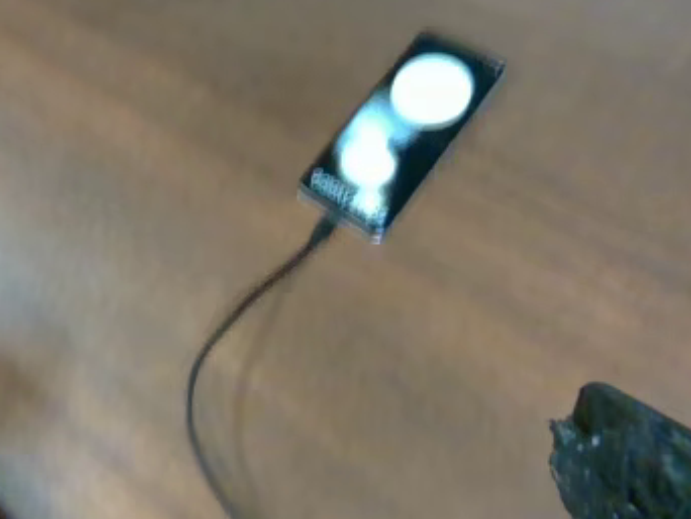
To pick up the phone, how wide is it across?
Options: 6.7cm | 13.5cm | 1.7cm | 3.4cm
6.7cm

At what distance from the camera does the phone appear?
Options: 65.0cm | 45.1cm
45.1cm

